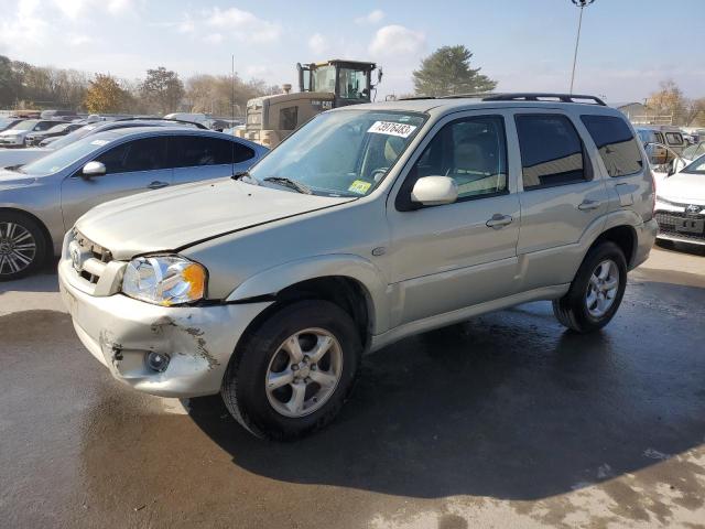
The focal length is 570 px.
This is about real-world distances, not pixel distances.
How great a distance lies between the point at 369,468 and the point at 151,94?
7163 cm

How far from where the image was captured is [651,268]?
741 centimetres

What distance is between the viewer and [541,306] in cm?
569

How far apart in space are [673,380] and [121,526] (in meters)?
3.69

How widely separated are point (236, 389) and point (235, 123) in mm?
33281

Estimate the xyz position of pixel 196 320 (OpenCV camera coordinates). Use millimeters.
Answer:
(-728, 260, 2660)

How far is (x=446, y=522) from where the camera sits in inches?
101

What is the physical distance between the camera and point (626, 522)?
8.54 feet

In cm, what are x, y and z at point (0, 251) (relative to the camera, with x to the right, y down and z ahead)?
(-368, -13, 595)

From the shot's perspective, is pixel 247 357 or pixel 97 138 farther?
pixel 97 138

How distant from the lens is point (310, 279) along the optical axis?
9.82ft

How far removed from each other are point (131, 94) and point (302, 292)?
69.2m

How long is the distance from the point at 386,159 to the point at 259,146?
15.8 feet

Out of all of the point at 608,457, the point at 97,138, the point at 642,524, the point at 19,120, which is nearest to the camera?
the point at 642,524

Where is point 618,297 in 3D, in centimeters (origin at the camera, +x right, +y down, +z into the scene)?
(231, 28, 496)

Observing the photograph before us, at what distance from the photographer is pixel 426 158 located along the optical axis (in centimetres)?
355

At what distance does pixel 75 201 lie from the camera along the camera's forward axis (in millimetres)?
6258

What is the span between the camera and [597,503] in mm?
2725

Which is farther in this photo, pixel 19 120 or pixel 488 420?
pixel 19 120

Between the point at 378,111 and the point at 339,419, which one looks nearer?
the point at 339,419

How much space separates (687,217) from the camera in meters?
7.81

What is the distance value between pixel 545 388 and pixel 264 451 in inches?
78.2

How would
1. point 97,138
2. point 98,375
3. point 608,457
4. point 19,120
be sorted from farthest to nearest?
1. point 19,120
2. point 97,138
3. point 98,375
4. point 608,457
